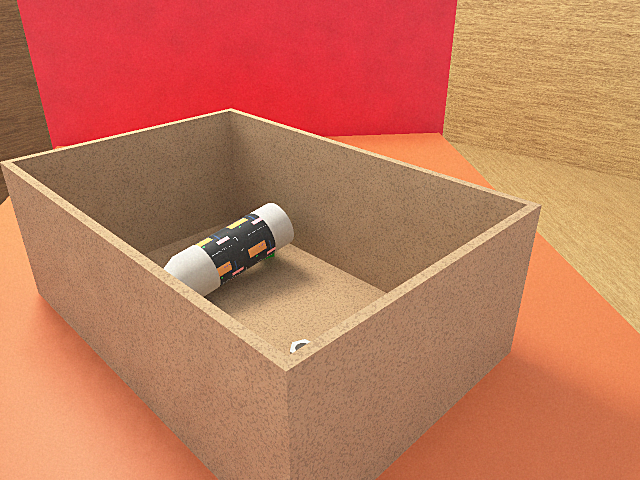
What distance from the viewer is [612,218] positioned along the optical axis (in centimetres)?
323.8

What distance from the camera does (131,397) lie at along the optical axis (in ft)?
2.189

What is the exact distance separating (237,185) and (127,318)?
0.505 metres

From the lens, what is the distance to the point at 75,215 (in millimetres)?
612

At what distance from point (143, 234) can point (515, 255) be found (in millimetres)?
626

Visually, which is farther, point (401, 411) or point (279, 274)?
point (279, 274)

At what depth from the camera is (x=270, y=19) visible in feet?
4.605

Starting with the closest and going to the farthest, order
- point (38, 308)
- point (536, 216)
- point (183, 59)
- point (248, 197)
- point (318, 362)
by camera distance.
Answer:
point (318, 362) < point (536, 216) < point (38, 308) < point (248, 197) < point (183, 59)

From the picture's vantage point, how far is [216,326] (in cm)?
44.5

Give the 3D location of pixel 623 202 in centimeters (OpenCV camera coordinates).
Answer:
(191.5, -23.7, 343.8)

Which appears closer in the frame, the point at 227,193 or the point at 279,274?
the point at 279,274

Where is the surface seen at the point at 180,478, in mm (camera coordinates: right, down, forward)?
(-145, 248, 566)

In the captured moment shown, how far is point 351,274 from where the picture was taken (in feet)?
2.976

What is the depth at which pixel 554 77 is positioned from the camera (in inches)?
150.73

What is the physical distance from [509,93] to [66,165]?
3.829 meters

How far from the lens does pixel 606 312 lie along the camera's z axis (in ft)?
2.692

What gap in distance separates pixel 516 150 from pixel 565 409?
384.9 cm

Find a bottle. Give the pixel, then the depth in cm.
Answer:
(232,249), 82.8 cm
